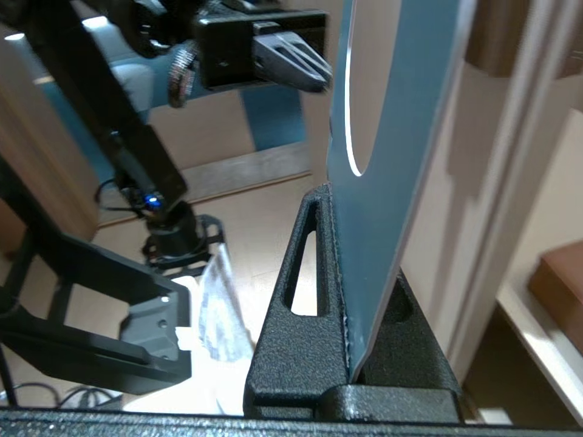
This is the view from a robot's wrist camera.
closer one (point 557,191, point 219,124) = Point 557,191
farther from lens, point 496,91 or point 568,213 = Point 568,213
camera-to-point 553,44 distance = 29 cm
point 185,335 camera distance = 33 cm
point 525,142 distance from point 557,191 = 52 cm
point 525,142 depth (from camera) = 35 cm
